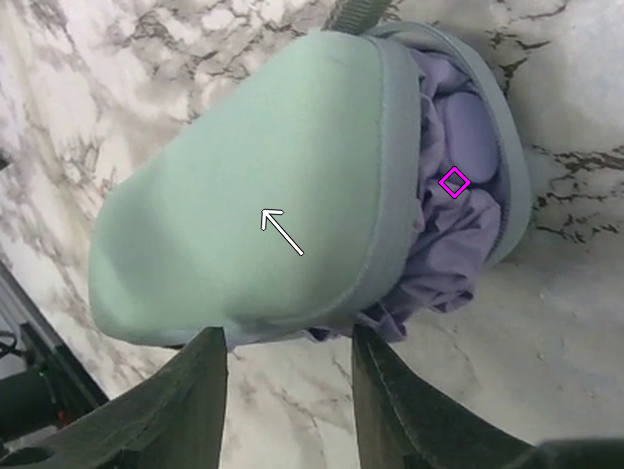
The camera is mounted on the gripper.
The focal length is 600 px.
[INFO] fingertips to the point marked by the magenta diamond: 5.5 centimeters.
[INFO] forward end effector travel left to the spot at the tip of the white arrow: 0.7 centimeters.
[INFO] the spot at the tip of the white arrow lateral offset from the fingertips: Left 0.4 centimeters.
